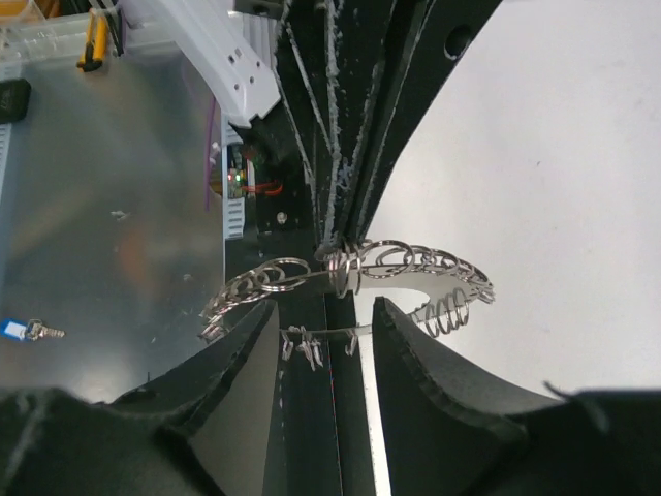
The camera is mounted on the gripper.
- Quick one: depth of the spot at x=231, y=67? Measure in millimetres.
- 481 millimetres.
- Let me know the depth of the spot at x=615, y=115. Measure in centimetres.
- 63 centimetres.
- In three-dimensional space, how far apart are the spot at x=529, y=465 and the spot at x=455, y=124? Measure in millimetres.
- 648 millimetres.
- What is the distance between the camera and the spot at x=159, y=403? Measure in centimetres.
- 7 centimetres.
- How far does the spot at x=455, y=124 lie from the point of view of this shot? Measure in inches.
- 25 inches.
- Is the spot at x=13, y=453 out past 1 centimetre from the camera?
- Yes.
